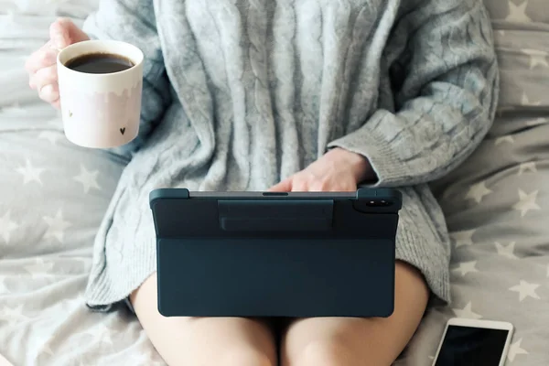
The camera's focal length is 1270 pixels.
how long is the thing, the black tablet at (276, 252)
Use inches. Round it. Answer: 9 in.
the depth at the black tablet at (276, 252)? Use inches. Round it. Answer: 49 in.
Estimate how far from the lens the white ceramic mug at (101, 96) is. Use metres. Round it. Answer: 1.31 m.
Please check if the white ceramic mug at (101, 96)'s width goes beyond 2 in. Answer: Yes.
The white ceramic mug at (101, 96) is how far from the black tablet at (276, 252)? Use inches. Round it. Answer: 10 in.
